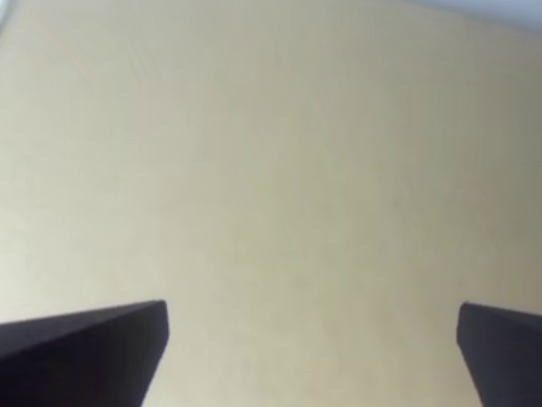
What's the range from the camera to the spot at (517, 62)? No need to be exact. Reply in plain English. The spot at (517, 62) has a depth from the camera of 58cm.
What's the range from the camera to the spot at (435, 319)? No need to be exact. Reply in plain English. The spot at (435, 319) has a depth from the camera of 38cm.
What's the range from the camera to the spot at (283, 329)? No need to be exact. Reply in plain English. The spot at (283, 329) has a depth from the camera of 36cm.
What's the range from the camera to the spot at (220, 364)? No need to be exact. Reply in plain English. The spot at (220, 364) has a depth from the camera of 34cm.
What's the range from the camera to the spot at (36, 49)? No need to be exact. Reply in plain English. The spot at (36, 49) has a depth from the camera of 46cm.
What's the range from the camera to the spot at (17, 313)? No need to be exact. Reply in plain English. The spot at (17, 313) has a depth from the camera of 33cm.
